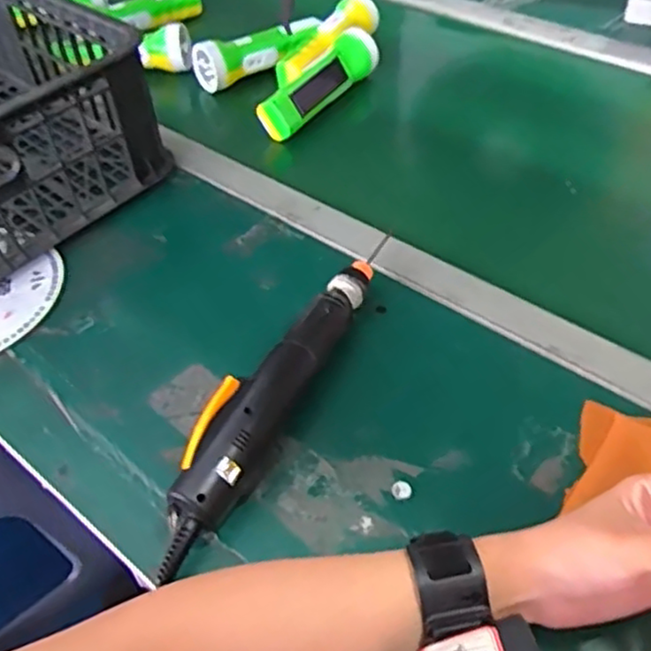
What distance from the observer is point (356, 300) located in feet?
1.77

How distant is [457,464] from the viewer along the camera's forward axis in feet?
1.53

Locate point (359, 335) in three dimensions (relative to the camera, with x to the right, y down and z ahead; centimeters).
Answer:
(2.7, 0.8, 55.2)

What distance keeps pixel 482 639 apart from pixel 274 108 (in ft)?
1.85

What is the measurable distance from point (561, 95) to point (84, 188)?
2.002 ft

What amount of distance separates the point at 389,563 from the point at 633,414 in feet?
0.70

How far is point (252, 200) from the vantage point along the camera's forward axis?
0.66 meters

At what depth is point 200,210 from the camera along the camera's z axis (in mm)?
658

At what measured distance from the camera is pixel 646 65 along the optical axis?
32.47 inches

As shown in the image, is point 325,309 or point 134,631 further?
point 325,309

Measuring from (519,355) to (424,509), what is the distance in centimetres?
15.2

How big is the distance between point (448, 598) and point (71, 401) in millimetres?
317

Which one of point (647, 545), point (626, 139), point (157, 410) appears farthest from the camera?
point (626, 139)

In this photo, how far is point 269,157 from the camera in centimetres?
75.8

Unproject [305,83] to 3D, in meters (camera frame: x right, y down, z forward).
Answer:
(-0.022, -0.266, 0.758)

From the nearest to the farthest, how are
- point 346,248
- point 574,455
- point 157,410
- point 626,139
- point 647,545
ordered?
point 647,545
point 574,455
point 157,410
point 346,248
point 626,139

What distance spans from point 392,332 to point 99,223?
11.60 inches

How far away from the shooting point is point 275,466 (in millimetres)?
465

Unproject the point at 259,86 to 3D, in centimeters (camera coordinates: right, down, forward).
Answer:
(-7.9, -28.6, 82.4)

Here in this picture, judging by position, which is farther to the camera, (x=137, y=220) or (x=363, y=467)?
(x=137, y=220)

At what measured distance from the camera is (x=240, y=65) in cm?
80.4

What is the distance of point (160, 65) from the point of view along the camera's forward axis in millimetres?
830

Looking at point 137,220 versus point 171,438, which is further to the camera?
point 137,220
